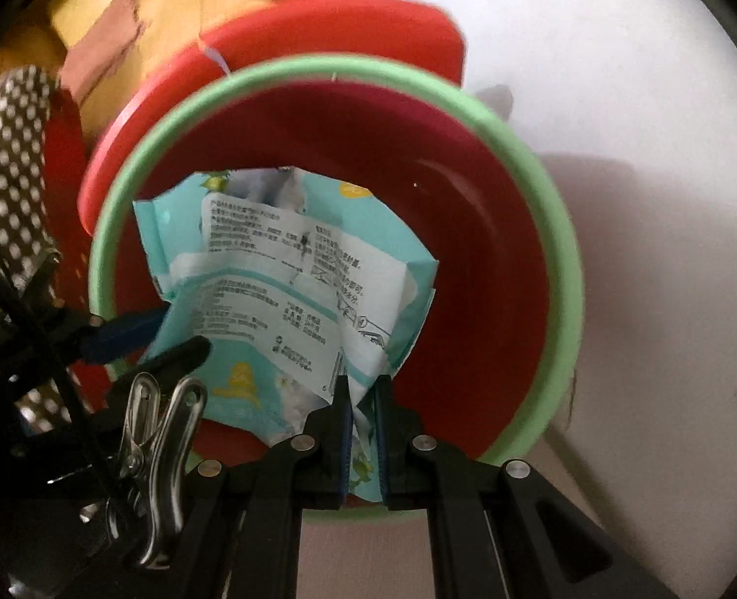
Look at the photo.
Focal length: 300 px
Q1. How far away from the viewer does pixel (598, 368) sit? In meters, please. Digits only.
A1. 0.195

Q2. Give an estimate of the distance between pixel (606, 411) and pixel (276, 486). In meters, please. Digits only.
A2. 0.261

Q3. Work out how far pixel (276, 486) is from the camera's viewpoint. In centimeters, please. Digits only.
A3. 6.0

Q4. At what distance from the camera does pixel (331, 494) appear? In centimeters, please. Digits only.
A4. 6.8

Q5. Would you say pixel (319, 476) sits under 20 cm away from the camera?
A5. yes

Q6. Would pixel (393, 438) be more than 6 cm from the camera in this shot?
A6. yes

